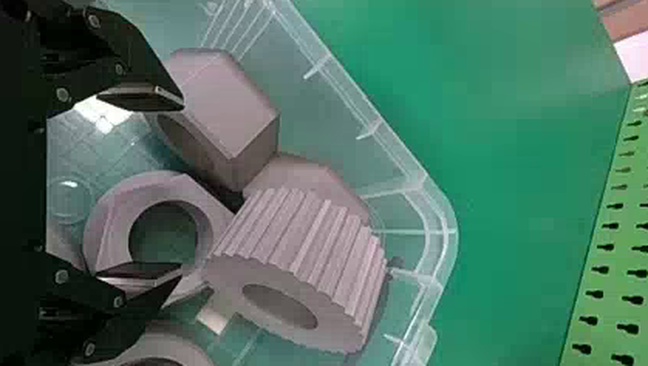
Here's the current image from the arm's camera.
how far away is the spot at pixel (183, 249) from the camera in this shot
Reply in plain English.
The spot at pixel (183, 249) sits 26.6 centimeters from the camera.
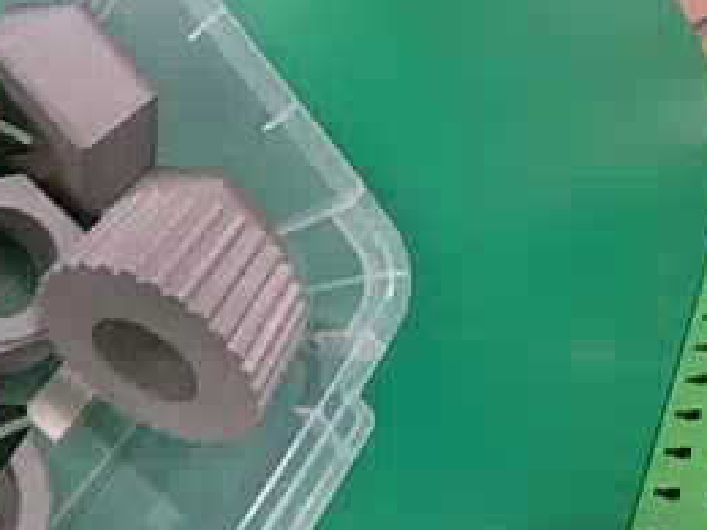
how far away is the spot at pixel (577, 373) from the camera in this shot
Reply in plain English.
The spot at pixel (577, 373) sits 61.1 centimeters from the camera.
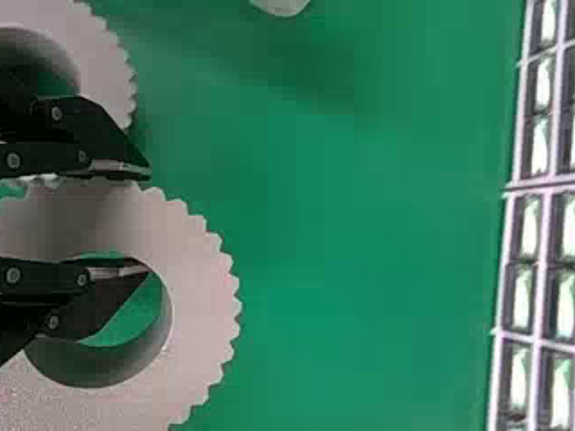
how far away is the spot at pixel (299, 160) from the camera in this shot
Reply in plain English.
The spot at pixel (299, 160) sits 33.1 centimeters from the camera.
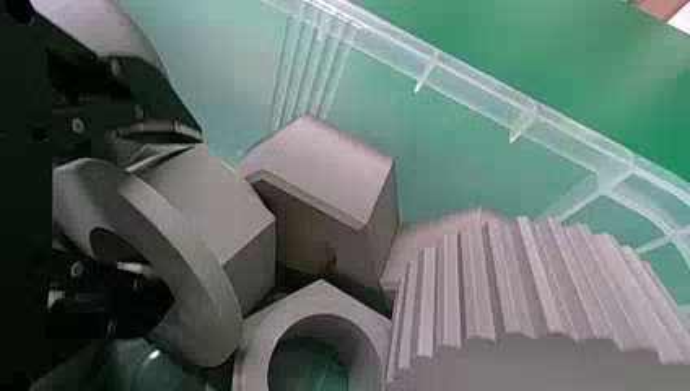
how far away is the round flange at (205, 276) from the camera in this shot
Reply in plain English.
The round flange at (205, 276) sits 12.5 centimeters from the camera.
